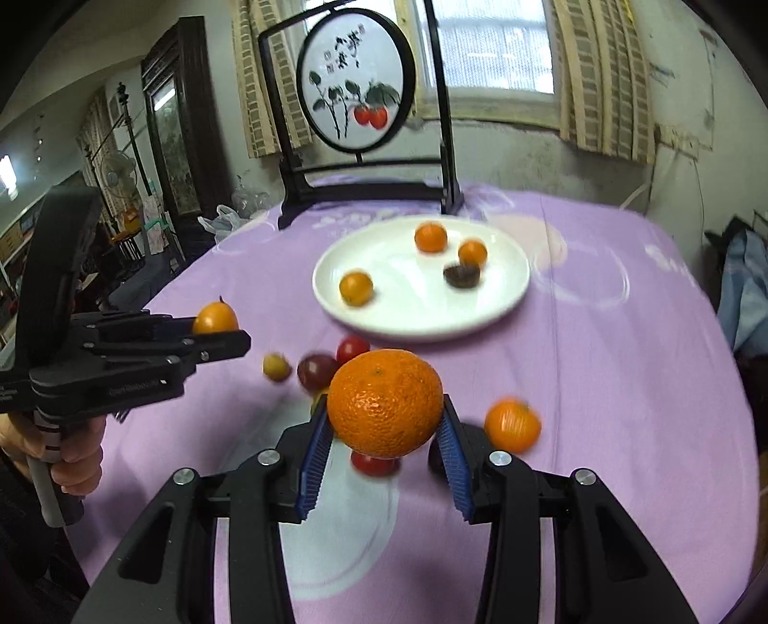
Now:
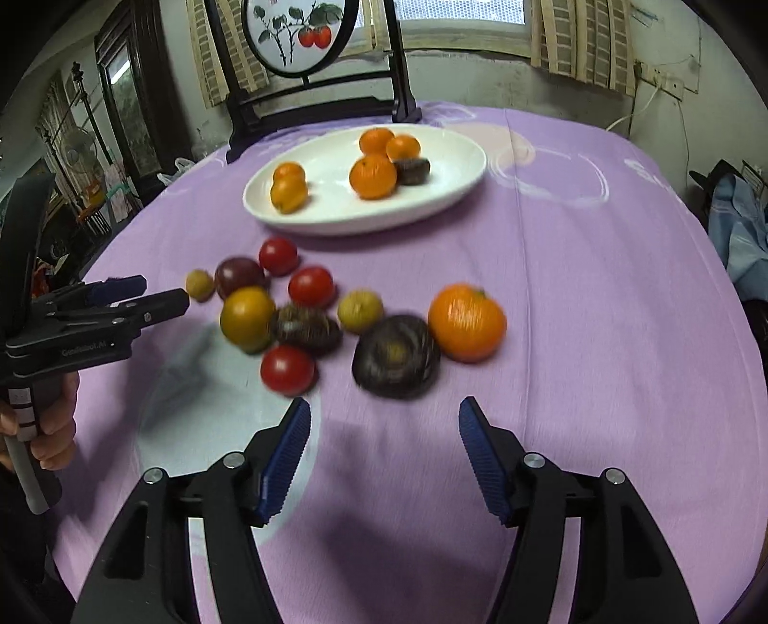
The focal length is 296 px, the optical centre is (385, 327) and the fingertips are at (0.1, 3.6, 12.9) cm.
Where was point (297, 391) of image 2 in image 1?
[379, 475]
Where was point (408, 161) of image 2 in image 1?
[462, 266]
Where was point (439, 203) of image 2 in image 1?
[491, 317]
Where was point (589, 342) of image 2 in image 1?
[601, 434]
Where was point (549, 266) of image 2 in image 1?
[575, 371]
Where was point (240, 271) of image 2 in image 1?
[322, 366]
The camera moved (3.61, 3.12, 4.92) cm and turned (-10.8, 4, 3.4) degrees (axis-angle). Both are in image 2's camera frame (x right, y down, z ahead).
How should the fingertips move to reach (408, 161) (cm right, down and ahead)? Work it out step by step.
Same point in image 1: (462, 266)
Lens distortion: too large to triangulate
Depth by eye: about 25.5 cm
Right of the camera: about 2.2 cm
Down from the camera: about -16.2 cm
Offset = (right, down, depth) - fingertips = (2.2, -16.2, 25.5) - (0.1, 3.6, 12.9) = (2.1, -19.8, 12.6) cm
If I closed now, would that point be between the fingertips? no
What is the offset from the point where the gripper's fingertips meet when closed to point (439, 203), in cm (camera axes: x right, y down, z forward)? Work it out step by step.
Same point in image 1: (491, 317)
Lens distortion: too large to triangulate
Depth by eye: about 20.5 cm
Right of the camera: about 4.0 cm
Down from the camera: about -9.3 cm
Offset = (right, down, depth) - fingertips = (4.0, -9.3, 20.5) - (0.1, 3.6, 12.9) = (3.9, -12.9, 7.6) cm
If I closed now, would that point be between the fingertips? no
